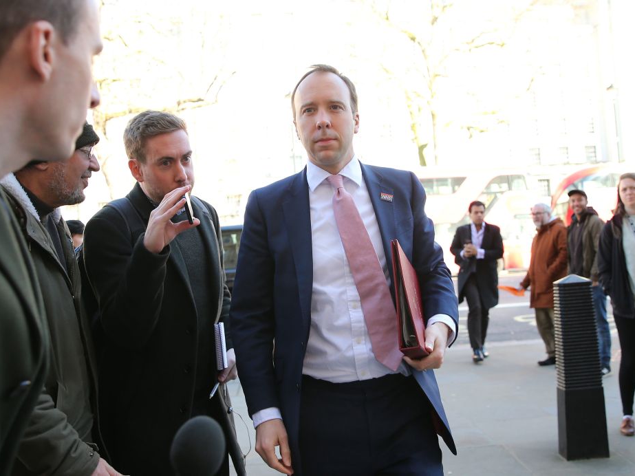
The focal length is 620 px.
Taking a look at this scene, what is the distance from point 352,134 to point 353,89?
0.19 metres

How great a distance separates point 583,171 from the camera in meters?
23.3

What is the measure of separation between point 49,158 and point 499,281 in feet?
63.4

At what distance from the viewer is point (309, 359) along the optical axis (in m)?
2.21

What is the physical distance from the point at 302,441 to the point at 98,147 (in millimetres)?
18164

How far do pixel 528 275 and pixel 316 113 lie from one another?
6.41 metres

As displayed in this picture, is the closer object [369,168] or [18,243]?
[18,243]

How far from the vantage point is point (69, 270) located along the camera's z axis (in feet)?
7.80

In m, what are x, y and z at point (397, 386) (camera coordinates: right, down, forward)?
(0.28, 0.52, 2.20)

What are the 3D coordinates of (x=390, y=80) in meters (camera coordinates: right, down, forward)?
(2.94, -6.36, 25.16)

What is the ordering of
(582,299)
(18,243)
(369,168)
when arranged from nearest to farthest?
1. (18,243)
2. (369,168)
3. (582,299)

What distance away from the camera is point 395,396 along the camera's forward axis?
2188 mm

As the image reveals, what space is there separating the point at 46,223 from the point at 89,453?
986mm

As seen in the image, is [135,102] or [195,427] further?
[135,102]

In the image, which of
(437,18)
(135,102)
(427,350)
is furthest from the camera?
(437,18)

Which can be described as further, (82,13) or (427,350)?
(427,350)

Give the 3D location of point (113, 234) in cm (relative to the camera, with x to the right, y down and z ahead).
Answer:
(-80, -1, 244)

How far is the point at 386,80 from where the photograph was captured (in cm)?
2517

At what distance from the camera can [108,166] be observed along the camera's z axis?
2253 cm

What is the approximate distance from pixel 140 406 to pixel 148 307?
0.42 meters

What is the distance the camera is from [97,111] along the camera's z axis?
1842 centimetres

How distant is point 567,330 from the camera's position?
4571 millimetres

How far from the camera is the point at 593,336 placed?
14.9 ft
